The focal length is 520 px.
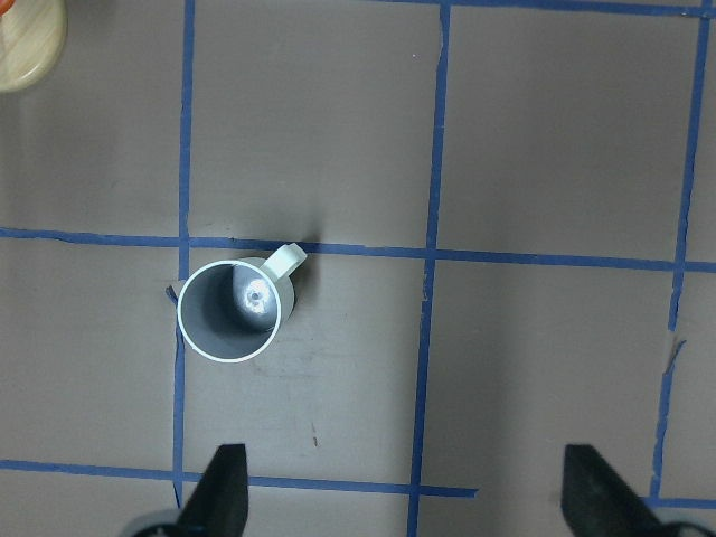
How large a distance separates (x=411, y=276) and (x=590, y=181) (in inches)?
7.60

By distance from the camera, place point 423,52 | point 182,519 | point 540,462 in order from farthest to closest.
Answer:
1. point 540,462
2. point 423,52
3. point 182,519

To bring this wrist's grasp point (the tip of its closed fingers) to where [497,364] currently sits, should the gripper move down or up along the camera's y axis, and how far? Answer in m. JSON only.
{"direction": "down", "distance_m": 0.035}

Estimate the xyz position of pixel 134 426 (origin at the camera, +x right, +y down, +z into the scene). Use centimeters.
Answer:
(-22.9, 15.8, 52.4)

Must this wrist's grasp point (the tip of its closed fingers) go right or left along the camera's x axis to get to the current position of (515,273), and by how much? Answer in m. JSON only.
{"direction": "right", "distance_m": 0.137}

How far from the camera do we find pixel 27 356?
52.0 cm

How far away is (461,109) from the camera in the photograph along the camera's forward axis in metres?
0.49

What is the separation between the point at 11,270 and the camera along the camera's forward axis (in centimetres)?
51.2

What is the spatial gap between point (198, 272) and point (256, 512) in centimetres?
27.3

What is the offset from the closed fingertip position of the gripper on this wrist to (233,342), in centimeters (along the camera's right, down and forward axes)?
(-12.8, 0.8, 30.8)

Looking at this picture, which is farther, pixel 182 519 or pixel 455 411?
pixel 455 411

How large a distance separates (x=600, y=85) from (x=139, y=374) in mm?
528

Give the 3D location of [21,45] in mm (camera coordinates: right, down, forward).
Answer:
(-318, -211, 483)

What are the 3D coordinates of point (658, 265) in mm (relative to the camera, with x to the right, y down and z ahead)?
(287, -5, 501)

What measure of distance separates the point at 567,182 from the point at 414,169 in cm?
14.7

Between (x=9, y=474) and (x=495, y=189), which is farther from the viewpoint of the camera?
(x=9, y=474)

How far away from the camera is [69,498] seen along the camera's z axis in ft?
1.74

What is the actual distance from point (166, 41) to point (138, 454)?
0.41 metres

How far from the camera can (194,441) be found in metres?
0.53

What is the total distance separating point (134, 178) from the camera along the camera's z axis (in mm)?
503

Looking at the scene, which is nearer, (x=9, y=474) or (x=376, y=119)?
(x=376, y=119)

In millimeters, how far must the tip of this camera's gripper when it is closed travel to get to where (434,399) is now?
369

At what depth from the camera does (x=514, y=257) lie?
1.649ft

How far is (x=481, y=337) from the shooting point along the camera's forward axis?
0.51 metres

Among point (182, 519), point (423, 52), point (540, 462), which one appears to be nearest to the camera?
point (182, 519)

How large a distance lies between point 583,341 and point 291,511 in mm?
339

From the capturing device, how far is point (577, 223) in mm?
499
